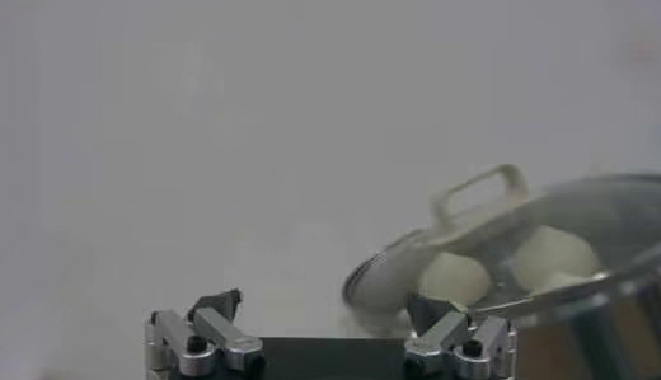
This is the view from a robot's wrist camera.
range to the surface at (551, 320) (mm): 257
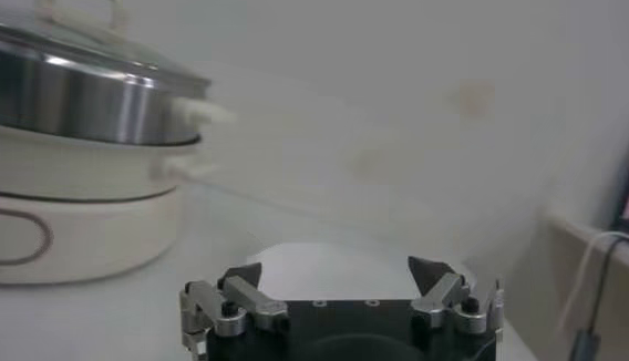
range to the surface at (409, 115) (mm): 701
